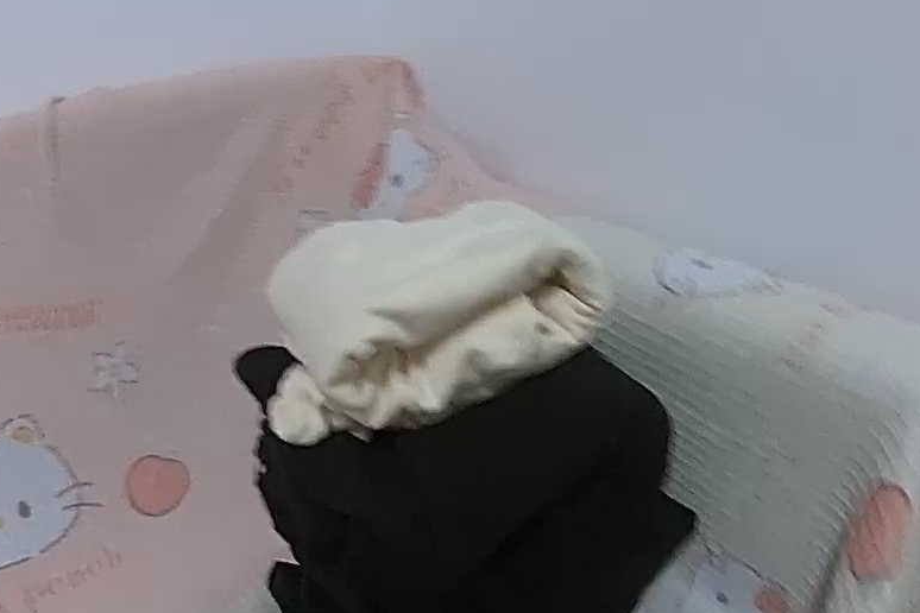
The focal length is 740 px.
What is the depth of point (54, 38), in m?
0.678
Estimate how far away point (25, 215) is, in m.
0.638
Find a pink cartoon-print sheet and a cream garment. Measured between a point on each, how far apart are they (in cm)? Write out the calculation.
Pink cartoon-print sheet: at (24, 305), depth ≈ 64.5 cm
Cream garment: at (407, 322), depth ≈ 39.7 cm
Offset in the image plane ≈ 42.8 cm
Depth offset = 64.5 - 39.7 = 24.8 cm
Straight-line distance = √(offset in the image plane² + depth offset²) = √(42.8² + 24.8²) = 49.5 cm
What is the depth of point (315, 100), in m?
0.839
